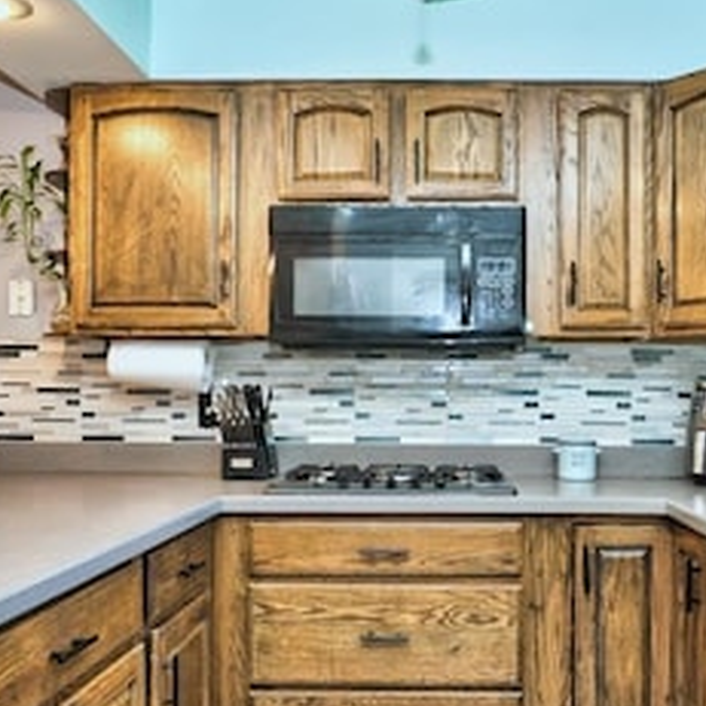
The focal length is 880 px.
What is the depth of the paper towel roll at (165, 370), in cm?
265.2
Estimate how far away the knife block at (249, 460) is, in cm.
262.7
